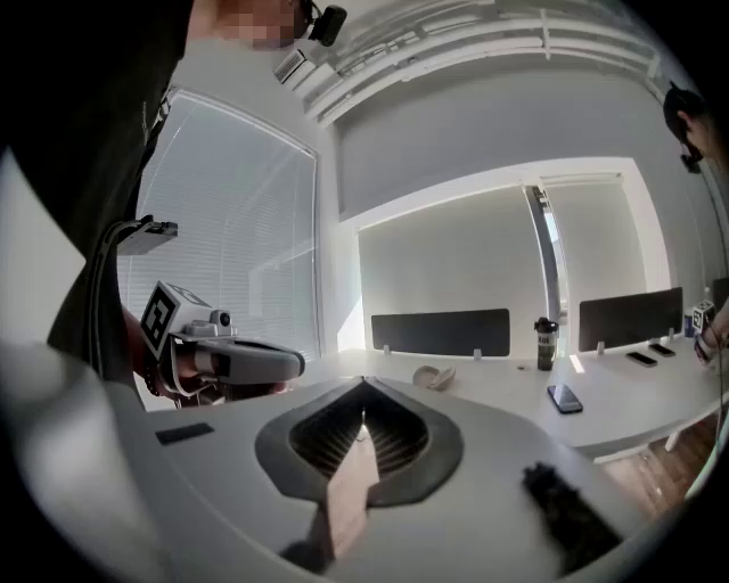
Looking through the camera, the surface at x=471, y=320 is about 78.2 centimetres away.
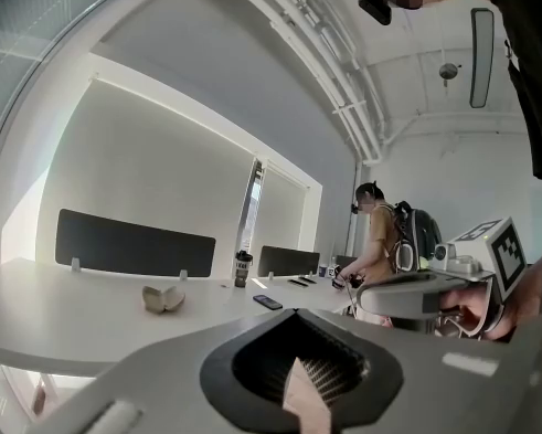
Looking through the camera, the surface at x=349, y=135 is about 248.1 centimetres away.
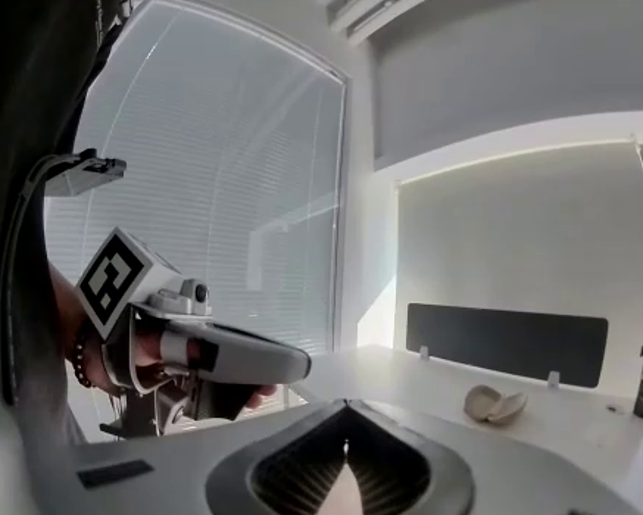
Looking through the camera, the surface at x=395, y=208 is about 133.9 centimetres away.
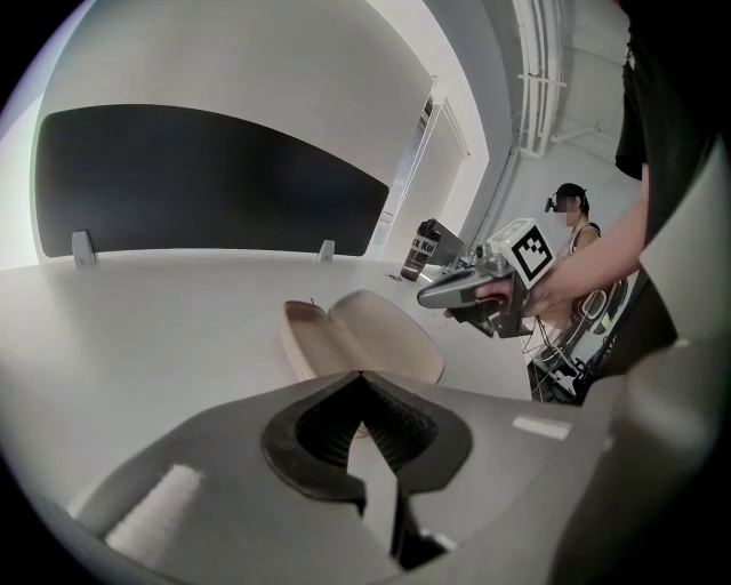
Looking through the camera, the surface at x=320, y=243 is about 43.7 centimetres away.
